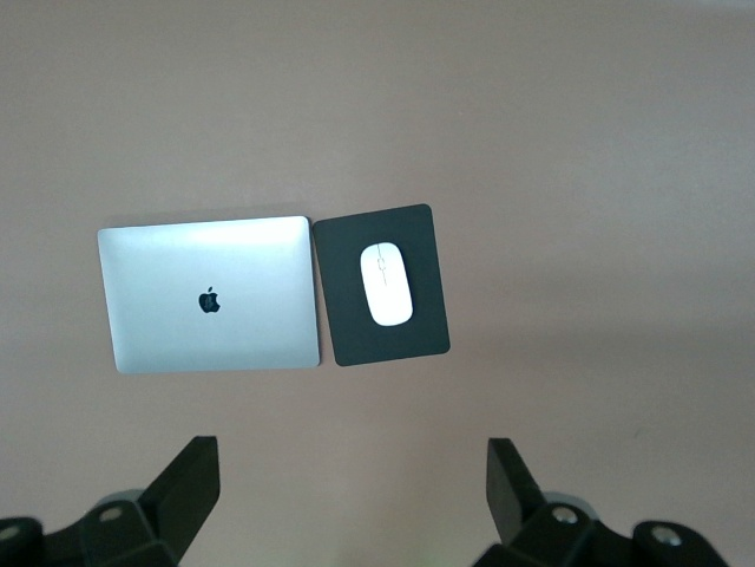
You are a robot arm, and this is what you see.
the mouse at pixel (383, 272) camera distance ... 61.4 centimetres
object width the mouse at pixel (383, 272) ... 5.7 centimetres
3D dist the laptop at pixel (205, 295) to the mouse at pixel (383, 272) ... 25.5 centimetres
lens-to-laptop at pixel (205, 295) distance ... 64.3 centimetres
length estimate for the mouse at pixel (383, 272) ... 11.4 centimetres
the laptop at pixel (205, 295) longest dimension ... 30.4 centimetres
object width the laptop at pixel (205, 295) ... 21.3 centimetres
